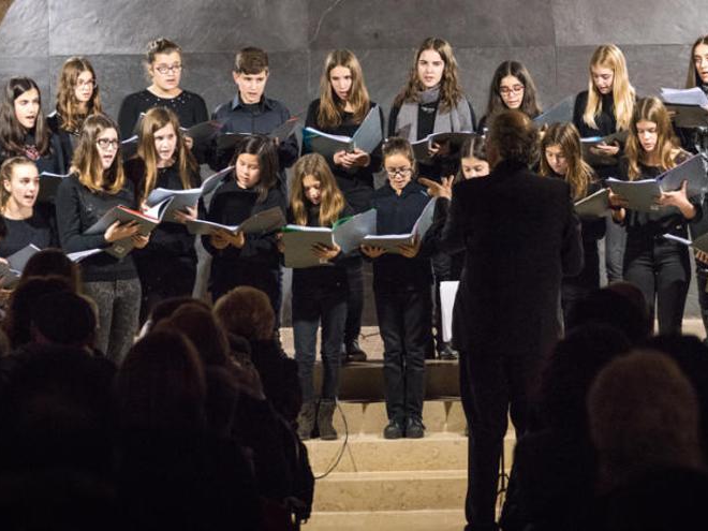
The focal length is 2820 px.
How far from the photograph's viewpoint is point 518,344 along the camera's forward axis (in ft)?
34.3

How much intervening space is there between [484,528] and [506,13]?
975cm

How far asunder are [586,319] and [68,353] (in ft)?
7.99

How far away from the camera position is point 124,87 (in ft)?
64.4

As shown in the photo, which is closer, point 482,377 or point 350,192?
point 482,377

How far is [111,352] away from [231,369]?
5.44m

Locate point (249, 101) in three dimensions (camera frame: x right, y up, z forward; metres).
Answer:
(-0.60, 0.93, 16.07)

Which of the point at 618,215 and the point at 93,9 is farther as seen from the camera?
the point at 93,9

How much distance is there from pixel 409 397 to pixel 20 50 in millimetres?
6561

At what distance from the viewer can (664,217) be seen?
1457 cm

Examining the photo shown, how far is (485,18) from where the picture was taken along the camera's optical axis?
65.0 feet

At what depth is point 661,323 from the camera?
14.7 meters

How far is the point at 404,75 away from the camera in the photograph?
19596mm

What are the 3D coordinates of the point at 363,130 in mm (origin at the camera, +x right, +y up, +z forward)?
(48, 706, 14732)

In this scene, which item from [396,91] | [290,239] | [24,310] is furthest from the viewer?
[396,91]

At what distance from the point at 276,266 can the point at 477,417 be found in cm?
426

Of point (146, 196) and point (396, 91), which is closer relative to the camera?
point (146, 196)

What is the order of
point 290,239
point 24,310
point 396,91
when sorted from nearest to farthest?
point 24,310, point 290,239, point 396,91

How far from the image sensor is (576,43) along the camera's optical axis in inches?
779

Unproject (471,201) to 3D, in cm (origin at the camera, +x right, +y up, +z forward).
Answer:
(44, 24, 1065)

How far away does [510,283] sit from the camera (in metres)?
10.6

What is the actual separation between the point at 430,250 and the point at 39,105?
274 cm

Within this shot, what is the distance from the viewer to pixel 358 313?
15.3 metres
